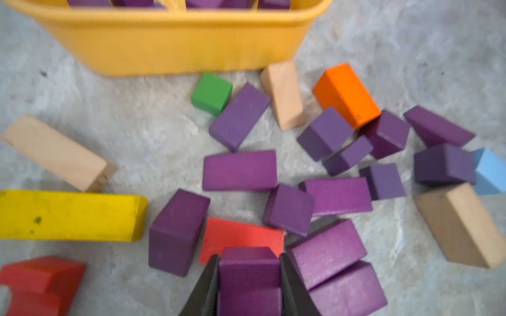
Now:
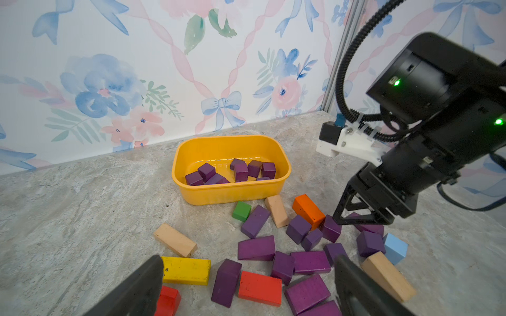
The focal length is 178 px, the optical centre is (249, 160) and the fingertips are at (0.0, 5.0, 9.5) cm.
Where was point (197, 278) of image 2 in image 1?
[110, 235]
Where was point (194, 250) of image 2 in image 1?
[109, 174]
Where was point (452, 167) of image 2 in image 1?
out of view
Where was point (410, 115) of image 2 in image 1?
out of view
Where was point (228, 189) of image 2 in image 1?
[172, 34]
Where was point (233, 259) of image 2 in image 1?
[192, 189]
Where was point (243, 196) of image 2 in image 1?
[215, 60]
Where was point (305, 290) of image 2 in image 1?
[324, 249]
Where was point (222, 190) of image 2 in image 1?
[157, 34]
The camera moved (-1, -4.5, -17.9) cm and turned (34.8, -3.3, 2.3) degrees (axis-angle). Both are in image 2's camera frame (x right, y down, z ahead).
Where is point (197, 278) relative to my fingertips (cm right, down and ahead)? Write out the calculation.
In image 1: (110, 235)
Lens distortion: small
Without the rotation = (110, 235) rotated by (-34.8, 3.3, -2.3) degrees = (44, 439)
Parallax in y = 439 − 278 = 161 px
Pixels from centre = 439 − 160 = 279 px
Depth = (focal length × move down − pixels from centre × move ahead) ÷ parallax = (178 × (-4.5) − 279 × (-17.9)) ÷ 161 = (-801 − (-4994.1)) ÷ 161 = 4193.1 ÷ 161 = 26.0 cm
Right of the camera ≈ -7.7 cm
Down from the camera ≈ 16.2 cm
From the fingertips = (right, down, depth) − fingertips = (-7.7, 16.2, 26.0) − (0.0, 5.0, 9.5) = (-7.7, 11.2, 16.5) cm
Would closing now pinch that exact spot? no
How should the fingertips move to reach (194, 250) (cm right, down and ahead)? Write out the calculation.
In image 1: (109, 174)
Lens distortion: small
Without the rotation = (109, 174) rotated by (-34.8, 3.3, -2.3) degrees = (91, 309)
Parallax in x = 91 − 194 = -103 px
Pixels from centre = 91 − 249 = -158 px
Depth = (focal length × move right − pixels from centre × move ahead) ÷ parallax = (178 × (-1) − (-158) × (-17.9)) ÷ (-103) = (-178 − 2828.2) ÷ (-103) = -3006.2 ÷ (-103) = 29.2 cm
Right of the camera ≈ -9.1 cm
Down from the camera ≈ 13.9 cm
From the fingertips = (right, down, depth) − fingertips = (-9.1, 13.9, 29.2) − (0.0, 5.0, 9.5) = (-9.1, 8.9, 19.7) cm
Would closing now pinch that exact spot? no
